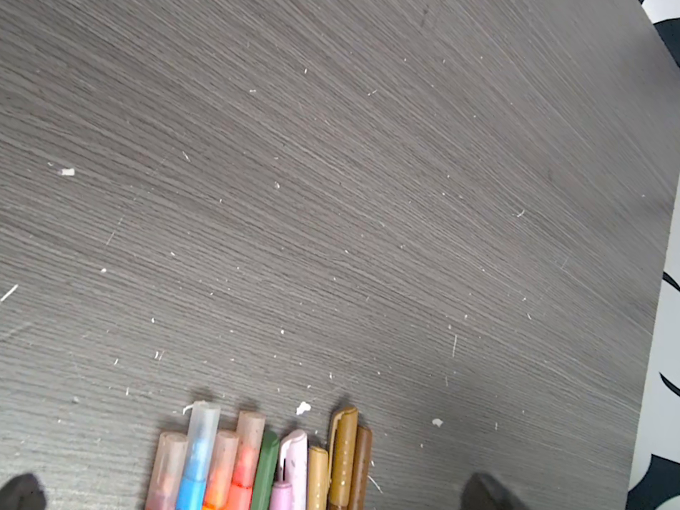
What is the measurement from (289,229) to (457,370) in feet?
0.653

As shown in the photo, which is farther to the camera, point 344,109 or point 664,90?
point 664,90

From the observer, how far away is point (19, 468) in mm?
193

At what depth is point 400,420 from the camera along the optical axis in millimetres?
372

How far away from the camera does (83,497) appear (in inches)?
8.39

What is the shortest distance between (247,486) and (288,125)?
0.643ft

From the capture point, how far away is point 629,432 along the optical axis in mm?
652

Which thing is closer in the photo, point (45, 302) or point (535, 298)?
point (45, 302)

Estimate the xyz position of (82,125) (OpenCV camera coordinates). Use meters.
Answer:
(-0.121, -0.058, 0.204)

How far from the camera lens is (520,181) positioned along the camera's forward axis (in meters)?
0.472

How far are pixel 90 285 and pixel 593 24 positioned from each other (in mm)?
567

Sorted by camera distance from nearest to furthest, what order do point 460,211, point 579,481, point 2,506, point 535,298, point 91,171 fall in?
point 2,506 → point 91,171 → point 460,211 → point 535,298 → point 579,481

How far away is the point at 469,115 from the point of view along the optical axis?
16.33 inches

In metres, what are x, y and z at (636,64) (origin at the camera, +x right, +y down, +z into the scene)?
(0.337, -0.213, 0.641)

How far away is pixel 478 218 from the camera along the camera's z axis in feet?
1.405

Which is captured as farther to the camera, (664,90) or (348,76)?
(664,90)

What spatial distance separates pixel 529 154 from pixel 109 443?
419 mm

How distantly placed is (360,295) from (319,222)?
5.9 centimetres

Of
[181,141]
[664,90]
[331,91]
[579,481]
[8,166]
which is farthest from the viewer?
[664,90]

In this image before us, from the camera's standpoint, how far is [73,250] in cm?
20.4

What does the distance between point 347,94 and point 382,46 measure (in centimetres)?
4.8

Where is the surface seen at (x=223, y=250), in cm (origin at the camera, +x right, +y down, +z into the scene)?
(-6.6, -0.3, 26.2)

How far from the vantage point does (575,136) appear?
53.9 cm
